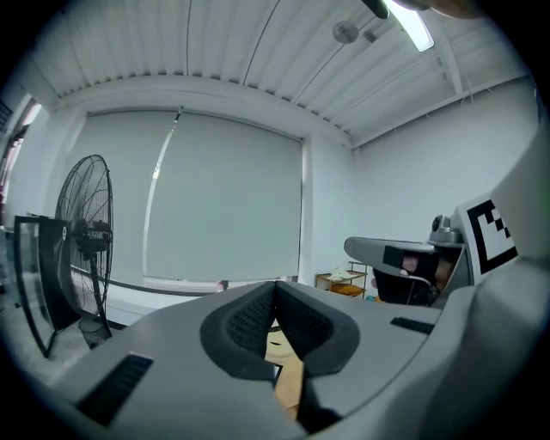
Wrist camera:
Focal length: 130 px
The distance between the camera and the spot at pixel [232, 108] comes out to 1.4 meters.
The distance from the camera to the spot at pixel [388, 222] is 1.6 meters.
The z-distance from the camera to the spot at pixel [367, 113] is 1.5 meters.
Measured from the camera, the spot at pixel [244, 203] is 1.5 meters away.
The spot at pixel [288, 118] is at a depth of 1.6 meters.
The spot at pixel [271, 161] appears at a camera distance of 1.7 meters.
